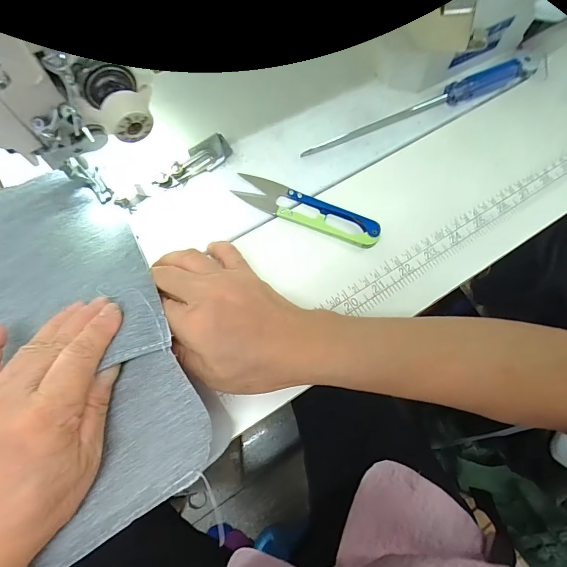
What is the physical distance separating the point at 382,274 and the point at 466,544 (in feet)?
0.930

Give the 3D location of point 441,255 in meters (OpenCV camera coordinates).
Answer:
(0.122, -0.022, 0.279)

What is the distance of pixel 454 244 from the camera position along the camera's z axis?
283 millimetres

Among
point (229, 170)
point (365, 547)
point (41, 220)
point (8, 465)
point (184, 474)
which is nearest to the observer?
point (8, 465)

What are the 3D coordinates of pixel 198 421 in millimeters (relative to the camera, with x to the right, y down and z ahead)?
(-46, 74, 194)

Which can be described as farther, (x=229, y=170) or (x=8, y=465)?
(x=229, y=170)

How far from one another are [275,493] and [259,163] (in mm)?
829

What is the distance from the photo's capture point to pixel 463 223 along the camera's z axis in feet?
0.949

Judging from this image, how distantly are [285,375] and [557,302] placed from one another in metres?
0.348

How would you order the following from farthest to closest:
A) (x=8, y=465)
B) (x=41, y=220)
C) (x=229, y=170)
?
1. (x=229, y=170)
2. (x=41, y=220)
3. (x=8, y=465)

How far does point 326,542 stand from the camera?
0.409 meters

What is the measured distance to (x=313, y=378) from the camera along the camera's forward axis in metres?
0.205

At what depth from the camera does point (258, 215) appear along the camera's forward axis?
0.287 meters

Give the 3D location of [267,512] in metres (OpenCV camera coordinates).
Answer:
(-0.038, 0.538, 0.847)

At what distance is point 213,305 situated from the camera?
20.8 centimetres

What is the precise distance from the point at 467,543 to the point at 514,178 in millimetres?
340

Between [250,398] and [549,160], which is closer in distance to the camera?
[250,398]

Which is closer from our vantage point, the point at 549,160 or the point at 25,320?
the point at 25,320

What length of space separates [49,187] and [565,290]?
1.611 ft

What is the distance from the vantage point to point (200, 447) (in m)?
0.194

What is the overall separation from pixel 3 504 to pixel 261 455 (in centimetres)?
81.4

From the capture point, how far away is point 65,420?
6.56 inches

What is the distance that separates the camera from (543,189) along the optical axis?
0.300 meters
